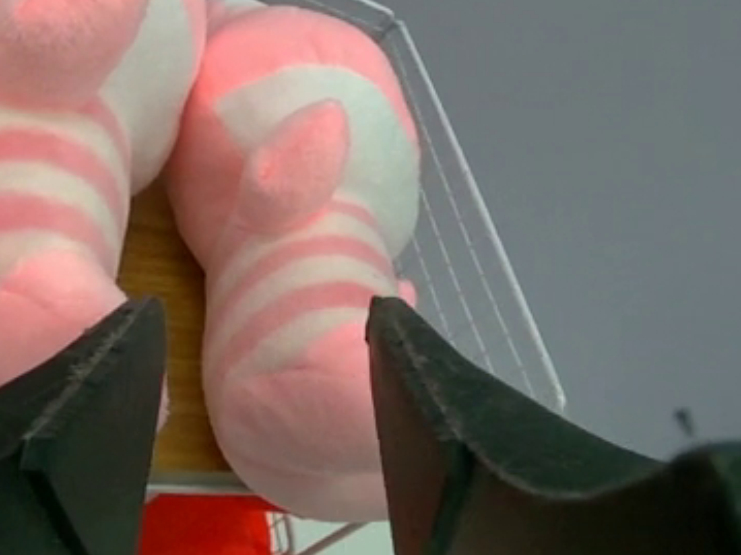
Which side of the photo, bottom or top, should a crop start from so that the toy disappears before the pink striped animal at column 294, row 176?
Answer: Bottom
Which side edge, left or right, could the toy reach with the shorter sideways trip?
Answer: Left
